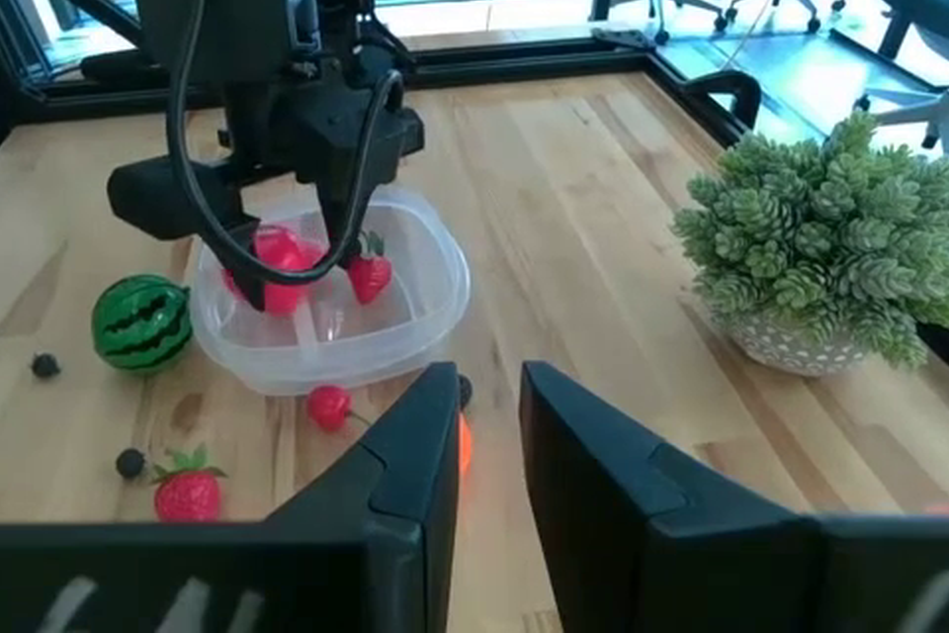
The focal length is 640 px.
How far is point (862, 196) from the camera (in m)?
0.32
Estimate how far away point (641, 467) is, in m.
0.07
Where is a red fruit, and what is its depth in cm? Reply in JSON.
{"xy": [285, 240], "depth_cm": 40.5}
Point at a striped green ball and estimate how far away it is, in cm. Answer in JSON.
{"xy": [139, 309], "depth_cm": 38.5}
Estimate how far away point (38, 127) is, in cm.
69.8
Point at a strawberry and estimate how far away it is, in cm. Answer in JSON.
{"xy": [188, 495], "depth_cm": 30.9}
